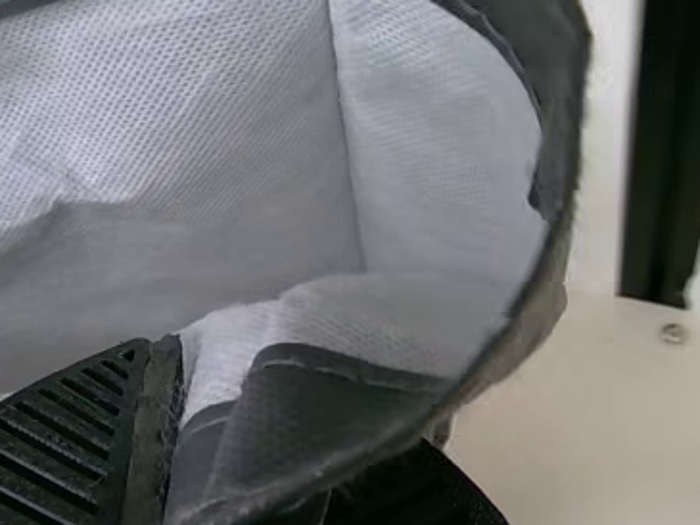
Pixel (695, 420) appears at a camera distance of 426 mm.
The distance from the camera to pixel (628, 372) is 453 mm.
From the viewpoint of this photo, pixel (639, 307) is 480 mm away.
